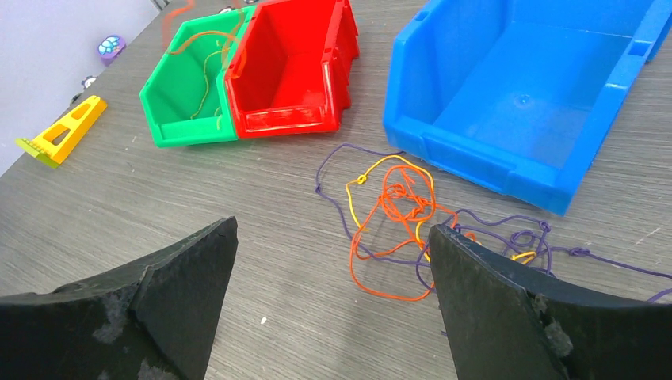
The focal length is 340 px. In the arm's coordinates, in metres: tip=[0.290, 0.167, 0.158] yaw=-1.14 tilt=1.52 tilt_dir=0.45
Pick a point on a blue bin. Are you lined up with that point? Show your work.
Blue bin: pixel (514, 70)
Going straight down, the gripper lands at: (392, 319)
Offset right in the image ≈ 0.149 m
Offset up in the image ≈ 0.232 m
Image right, in the arm's axes = (cos(yaw), sin(yaw)) = (cos(-1.14), sin(-1.14)) = (0.418, -0.909)
Image up, in the arm's axes = (-sin(yaw), cos(yaw)) = (0.909, 0.418)
Move = offset right × image right + offset up × image up = 0.149 × (0.418, -0.909) + 0.232 × (0.909, 0.418) = (0.273, -0.038) m
New position = tip + move = (0.290, 0.167) + (0.273, -0.038) = (0.563, 0.129) m
Distance to move = √(0.273² + (-0.038)²) = 0.276 m
Lined up (within 0.02 m)? 0.276 ≥ 0.02, so no
